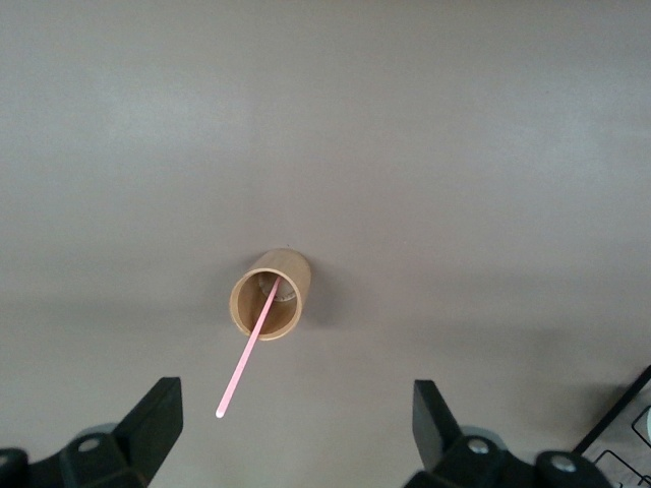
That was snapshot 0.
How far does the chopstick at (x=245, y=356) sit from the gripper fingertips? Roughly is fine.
247 mm
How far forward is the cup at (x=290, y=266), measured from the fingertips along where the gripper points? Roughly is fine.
301 mm
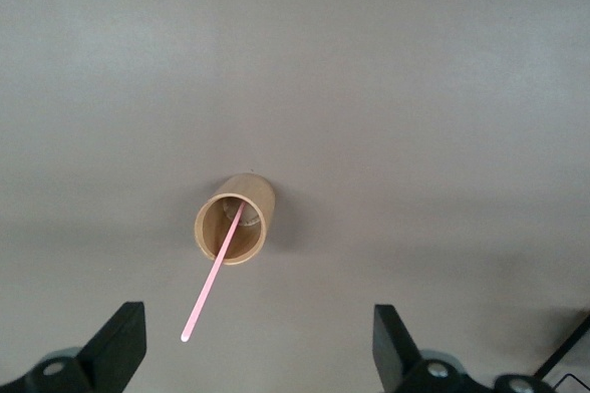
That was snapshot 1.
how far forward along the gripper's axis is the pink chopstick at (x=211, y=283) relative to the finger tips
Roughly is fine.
220 mm
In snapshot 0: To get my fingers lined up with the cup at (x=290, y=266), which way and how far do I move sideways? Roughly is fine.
left: 30 mm
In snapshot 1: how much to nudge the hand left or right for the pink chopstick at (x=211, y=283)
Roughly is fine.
left: 66 mm
